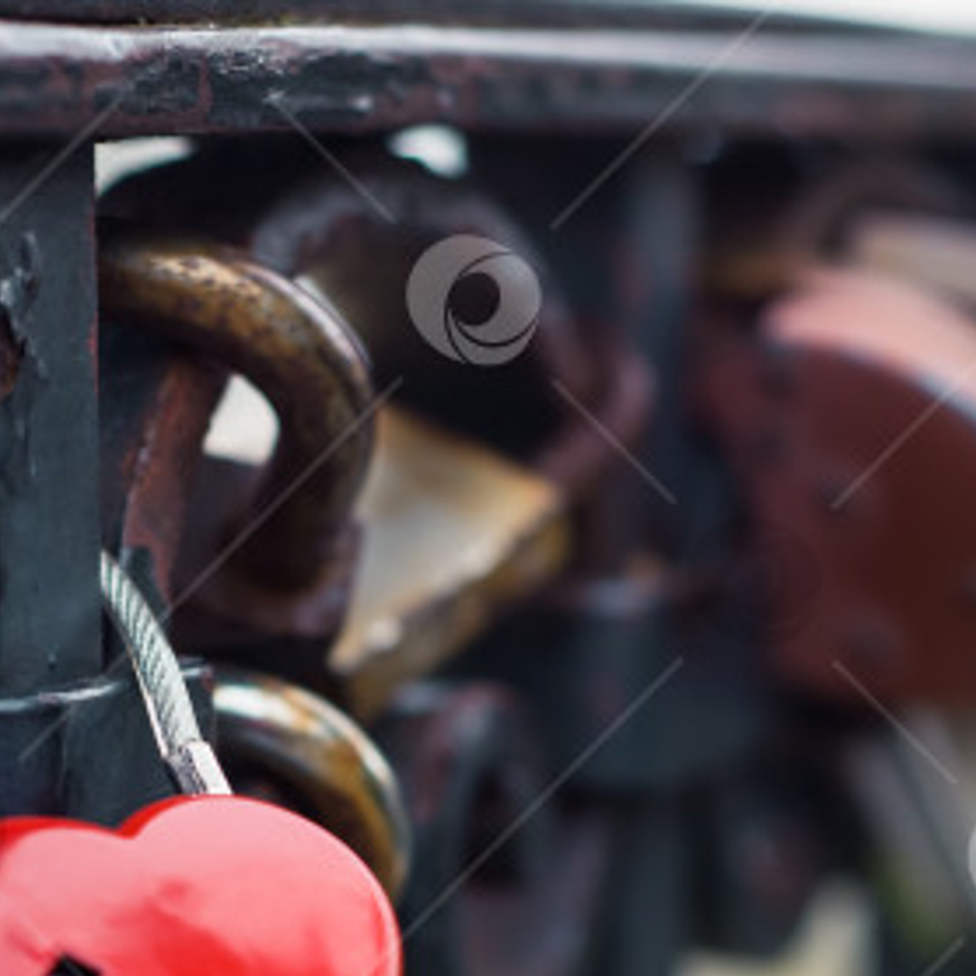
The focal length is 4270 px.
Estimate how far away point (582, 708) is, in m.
0.495
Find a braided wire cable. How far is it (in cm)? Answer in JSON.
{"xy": [162, 683], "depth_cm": 36.4}
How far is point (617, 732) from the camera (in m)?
0.501
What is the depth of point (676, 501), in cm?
51.7
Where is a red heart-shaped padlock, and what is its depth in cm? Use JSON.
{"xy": [162, 960], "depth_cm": 33.4}
